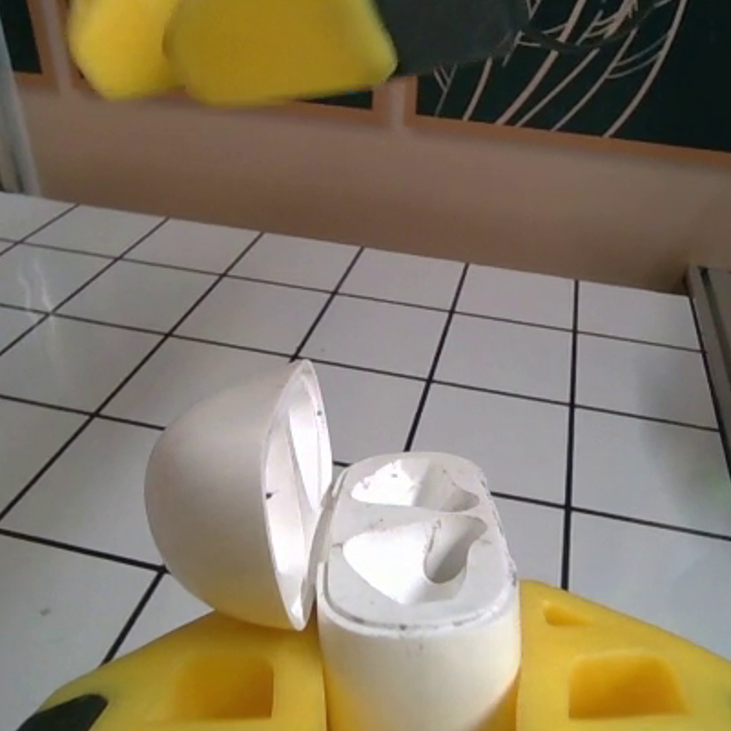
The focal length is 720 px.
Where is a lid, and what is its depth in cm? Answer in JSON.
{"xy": [241, 471], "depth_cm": 6.5}
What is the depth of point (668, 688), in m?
0.065
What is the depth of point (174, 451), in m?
0.070
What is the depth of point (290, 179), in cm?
73.5
